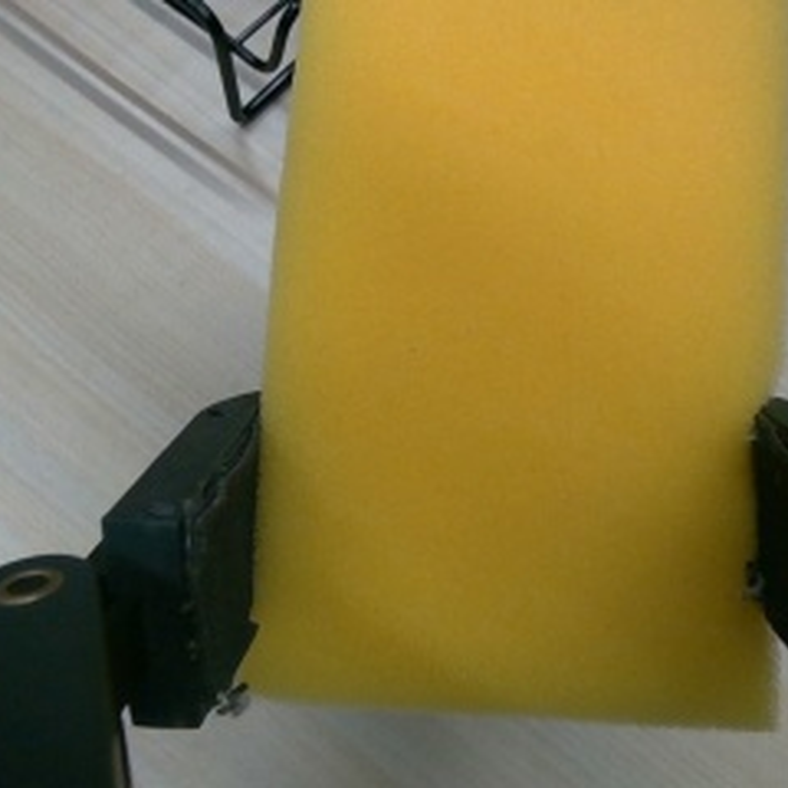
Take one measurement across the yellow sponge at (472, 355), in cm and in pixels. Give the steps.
True size ≈ 6.6 cm
Opposite edges: (269, 350), (771, 363)
Size in the image = √((771 − 269)² + (363 − 350)²) = 502 px
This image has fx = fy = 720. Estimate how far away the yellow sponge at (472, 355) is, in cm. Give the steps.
Depth = focal length × true size ÷ size in the image = 720 × 6.6 ÷ 502 = 9.5 cm
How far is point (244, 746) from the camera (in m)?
0.173
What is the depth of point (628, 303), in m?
0.093
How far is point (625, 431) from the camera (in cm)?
9.2
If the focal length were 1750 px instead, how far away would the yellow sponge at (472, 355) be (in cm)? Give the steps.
Depth = focal length × true size ÷ size in the image = 1750 × 6.6 ÷ 502 = 23.0 cm
